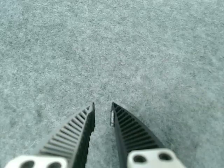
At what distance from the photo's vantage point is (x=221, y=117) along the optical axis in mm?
175

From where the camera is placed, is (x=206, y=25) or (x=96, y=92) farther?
(x=206, y=25)

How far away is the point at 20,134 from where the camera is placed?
16.0cm

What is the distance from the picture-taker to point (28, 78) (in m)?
0.182

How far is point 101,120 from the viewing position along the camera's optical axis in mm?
169

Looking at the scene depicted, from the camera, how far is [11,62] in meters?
0.190

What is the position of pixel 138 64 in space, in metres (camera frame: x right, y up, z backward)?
(0.034, 0.025, -0.196)

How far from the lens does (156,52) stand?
8.04 inches

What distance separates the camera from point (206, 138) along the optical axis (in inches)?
6.49

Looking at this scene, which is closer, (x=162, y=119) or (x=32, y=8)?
(x=162, y=119)

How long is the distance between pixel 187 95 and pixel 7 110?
202mm

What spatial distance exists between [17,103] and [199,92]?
207 millimetres

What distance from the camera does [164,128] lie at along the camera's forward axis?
16.6 centimetres

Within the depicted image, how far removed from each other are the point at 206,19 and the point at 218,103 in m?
0.132

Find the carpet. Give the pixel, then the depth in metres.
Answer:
(140, 53), 0.202 metres

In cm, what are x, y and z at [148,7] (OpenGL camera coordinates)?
(5.5, 11.5, -23.7)

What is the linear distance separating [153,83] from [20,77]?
154 millimetres
